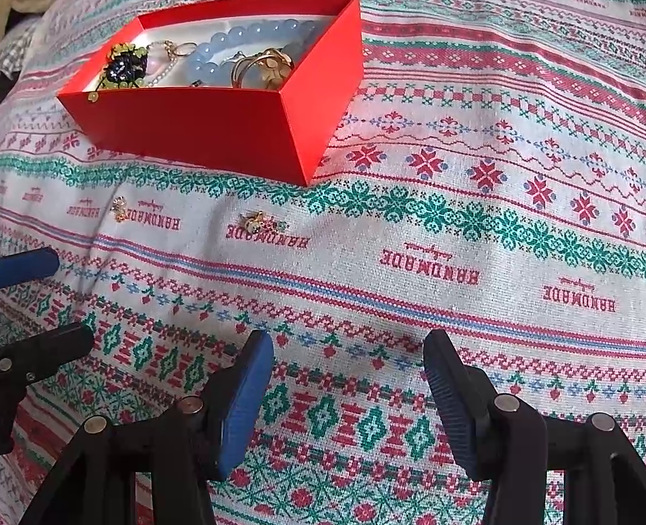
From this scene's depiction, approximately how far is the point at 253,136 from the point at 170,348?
0.100 meters

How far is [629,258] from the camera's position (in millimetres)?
119

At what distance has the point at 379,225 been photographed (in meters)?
0.143

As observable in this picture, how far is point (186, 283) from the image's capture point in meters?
0.154

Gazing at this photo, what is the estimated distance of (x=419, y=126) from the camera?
166mm

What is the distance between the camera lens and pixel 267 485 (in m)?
0.103

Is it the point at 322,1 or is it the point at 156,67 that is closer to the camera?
the point at 322,1

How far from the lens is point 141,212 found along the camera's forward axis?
0.562ft

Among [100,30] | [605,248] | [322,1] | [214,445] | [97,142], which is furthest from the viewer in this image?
[100,30]

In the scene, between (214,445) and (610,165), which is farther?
(610,165)

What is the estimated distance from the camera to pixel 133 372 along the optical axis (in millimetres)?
137

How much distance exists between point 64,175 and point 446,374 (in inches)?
10.68

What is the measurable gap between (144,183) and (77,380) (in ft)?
0.376

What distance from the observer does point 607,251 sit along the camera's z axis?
123 mm

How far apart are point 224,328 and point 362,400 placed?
0.210 feet

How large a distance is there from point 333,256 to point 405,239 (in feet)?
0.101

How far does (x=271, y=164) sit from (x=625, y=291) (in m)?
0.181

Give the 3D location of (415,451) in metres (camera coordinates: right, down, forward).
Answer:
(0.032, 0.069, 0.108)

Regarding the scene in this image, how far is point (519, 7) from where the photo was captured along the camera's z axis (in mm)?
205

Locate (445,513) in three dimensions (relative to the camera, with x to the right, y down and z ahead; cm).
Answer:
(4.1, 9.1, 9.3)

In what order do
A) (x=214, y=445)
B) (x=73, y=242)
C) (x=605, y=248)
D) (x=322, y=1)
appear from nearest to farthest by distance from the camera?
1. (x=214, y=445)
2. (x=605, y=248)
3. (x=322, y=1)
4. (x=73, y=242)

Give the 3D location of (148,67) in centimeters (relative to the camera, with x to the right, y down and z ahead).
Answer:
(-12.0, -12.8, 18.1)
